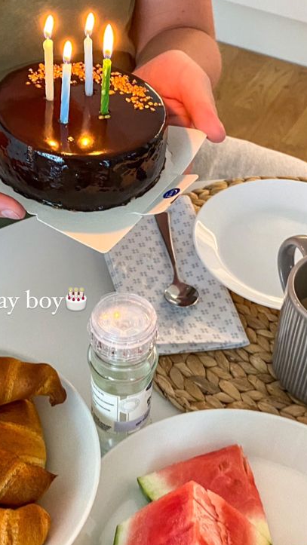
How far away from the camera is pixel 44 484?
0.68 m

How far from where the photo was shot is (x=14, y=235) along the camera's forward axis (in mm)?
1022

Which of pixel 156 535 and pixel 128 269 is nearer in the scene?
pixel 156 535

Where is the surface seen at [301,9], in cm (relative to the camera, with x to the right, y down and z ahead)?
(53, -95, 280)

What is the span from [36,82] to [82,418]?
39 centimetres

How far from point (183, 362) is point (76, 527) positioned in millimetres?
282

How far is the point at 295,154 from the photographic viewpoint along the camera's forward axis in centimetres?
267

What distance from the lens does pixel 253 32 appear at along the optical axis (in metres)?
3.05

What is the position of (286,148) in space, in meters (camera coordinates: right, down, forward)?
(0.46, -0.43, 2.69)

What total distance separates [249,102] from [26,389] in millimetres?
2300

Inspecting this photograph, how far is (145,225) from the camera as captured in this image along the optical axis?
1.04m

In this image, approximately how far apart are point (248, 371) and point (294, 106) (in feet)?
6.94

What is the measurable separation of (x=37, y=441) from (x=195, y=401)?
8.1 inches

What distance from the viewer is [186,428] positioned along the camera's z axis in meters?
0.80

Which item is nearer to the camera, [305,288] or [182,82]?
[305,288]

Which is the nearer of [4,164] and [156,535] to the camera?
[156,535]

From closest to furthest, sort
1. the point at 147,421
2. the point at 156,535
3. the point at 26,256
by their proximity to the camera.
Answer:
1. the point at 156,535
2. the point at 147,421
3. the point at 26,256

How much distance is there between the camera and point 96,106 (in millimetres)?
870

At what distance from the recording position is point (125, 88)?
0.90 m

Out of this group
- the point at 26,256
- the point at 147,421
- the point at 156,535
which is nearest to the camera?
the point at 156,535

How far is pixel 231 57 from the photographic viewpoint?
3053 millimetres

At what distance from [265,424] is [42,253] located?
0.37 m

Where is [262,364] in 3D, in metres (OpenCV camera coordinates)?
(0.13, 0.11, 0.91)
